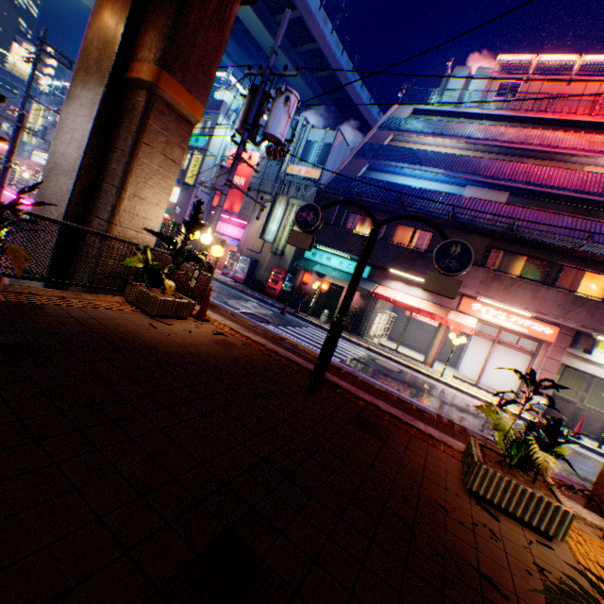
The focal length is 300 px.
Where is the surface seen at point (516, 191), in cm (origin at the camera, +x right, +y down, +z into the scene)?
(1149, -593, 1616)

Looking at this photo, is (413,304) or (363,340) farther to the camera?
(363,340)

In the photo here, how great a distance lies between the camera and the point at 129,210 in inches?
277

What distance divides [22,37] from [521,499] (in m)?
129

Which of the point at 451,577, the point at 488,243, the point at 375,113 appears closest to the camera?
the point at 451,577

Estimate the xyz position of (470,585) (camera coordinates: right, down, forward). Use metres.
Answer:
(1.37, 2.30, 2.45)

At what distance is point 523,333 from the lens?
14008 mm

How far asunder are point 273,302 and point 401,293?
24.4ft

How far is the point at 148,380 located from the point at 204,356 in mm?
1474

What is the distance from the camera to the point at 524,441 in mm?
3996

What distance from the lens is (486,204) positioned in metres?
15.0

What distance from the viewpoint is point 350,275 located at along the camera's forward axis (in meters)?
17.8

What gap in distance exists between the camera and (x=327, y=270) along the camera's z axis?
18.3m

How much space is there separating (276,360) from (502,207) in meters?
14.5

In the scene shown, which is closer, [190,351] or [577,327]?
[190,351]

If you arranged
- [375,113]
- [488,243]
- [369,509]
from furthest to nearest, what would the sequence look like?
[375,113] → [488,243] → [369,509]

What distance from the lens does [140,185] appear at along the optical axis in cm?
704

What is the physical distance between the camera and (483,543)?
3047 mm

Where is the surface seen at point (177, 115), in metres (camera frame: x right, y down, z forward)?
(-2.96, -4.44, 7.19)

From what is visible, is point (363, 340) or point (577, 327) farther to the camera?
point (363, 340)

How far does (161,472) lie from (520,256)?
58.5 feet

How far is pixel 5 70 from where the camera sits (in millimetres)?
46875

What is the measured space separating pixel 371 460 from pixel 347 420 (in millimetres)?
962
